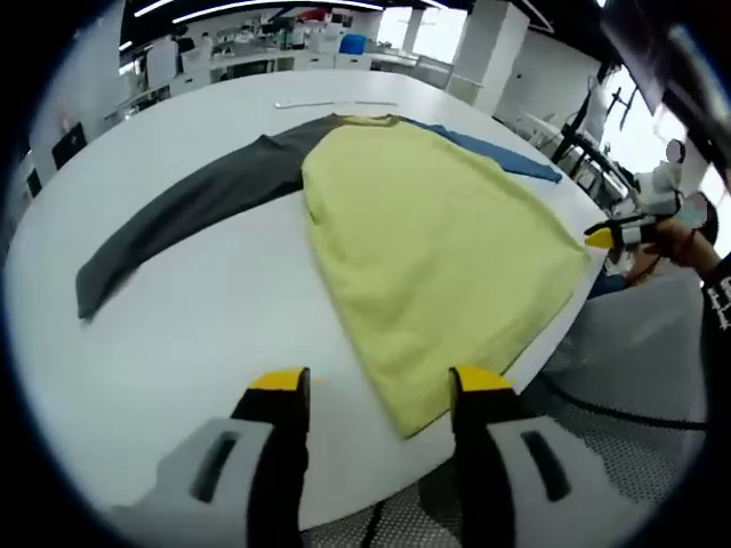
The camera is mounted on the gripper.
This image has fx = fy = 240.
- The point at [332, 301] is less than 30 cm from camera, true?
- yes
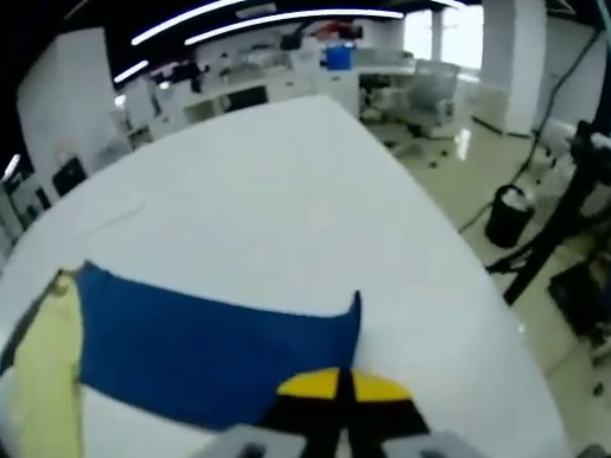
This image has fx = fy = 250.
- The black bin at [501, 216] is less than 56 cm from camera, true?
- no
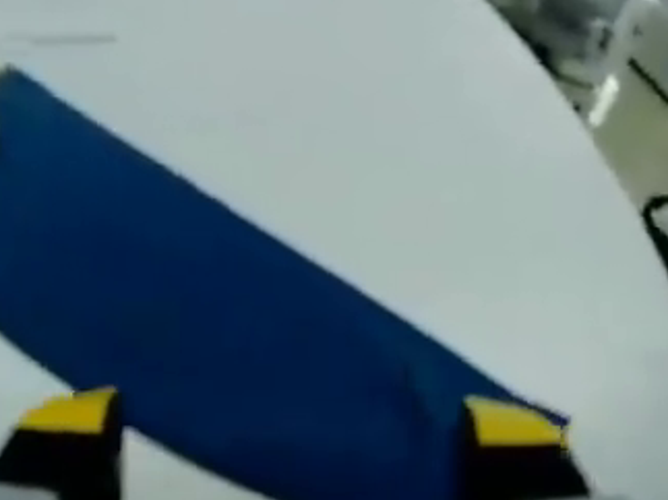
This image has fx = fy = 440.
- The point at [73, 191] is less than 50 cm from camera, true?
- yes
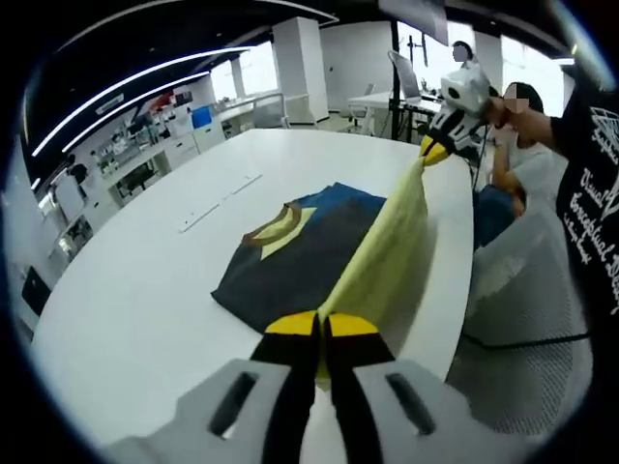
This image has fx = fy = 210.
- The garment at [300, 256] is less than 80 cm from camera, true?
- yes
